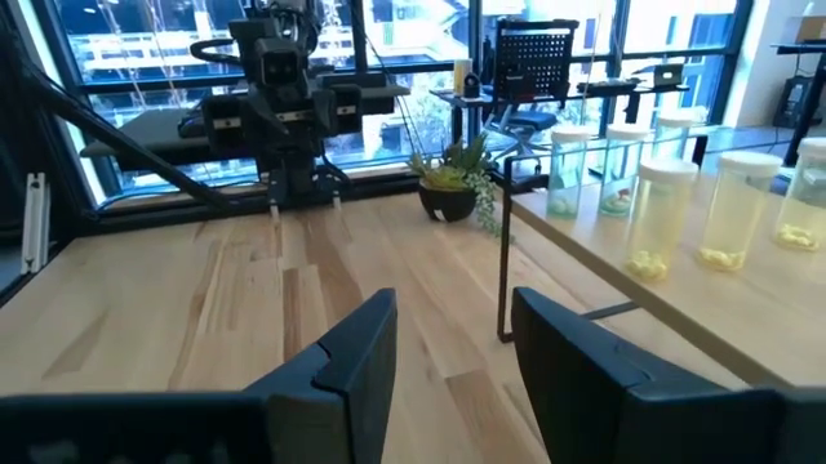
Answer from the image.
Query: Report the horizontal and vertical correction that brings the gripper in line with the white cap at <758, 165>. Roughly is fine.
Result: 155mm to the right and 15mm up to line up with the white cap at <758, 165>.
Query: Work out how far the white cap at <758, 165> is from the camera's viewpoint. Roughly is fine.
Result: Close to 204mm.
